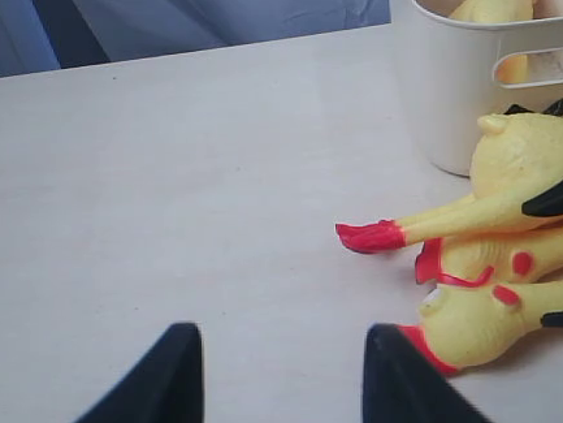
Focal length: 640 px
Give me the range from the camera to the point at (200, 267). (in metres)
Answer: Estimated at 0.49 m.
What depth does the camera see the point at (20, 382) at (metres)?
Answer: Around 0.43 m.
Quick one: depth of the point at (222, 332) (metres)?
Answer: The point at (222, 332) sits about 0.44 m away.
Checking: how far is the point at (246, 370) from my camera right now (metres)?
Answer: 0.42 m, roughly.
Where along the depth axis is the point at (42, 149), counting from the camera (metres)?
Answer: About 0.62 m from the camera.
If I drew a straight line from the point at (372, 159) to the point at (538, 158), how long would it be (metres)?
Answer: It comes to 0.17 m.
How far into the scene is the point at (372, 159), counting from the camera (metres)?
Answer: It's about 0.55 m away.
